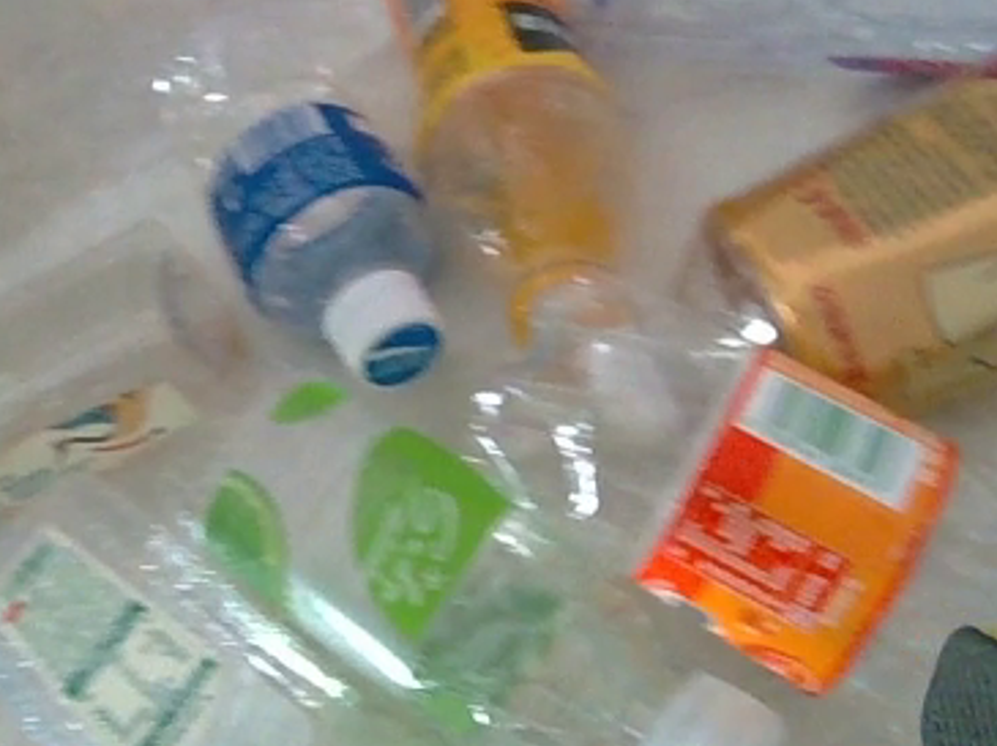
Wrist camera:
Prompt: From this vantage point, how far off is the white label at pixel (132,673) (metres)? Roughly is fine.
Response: 0.25 m

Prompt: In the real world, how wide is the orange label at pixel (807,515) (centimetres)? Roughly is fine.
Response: 4 cm

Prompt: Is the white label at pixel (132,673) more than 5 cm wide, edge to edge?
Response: nope

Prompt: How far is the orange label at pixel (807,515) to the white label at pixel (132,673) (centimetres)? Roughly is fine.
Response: 15 cm

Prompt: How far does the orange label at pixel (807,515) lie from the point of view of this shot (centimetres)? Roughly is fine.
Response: 20 cm

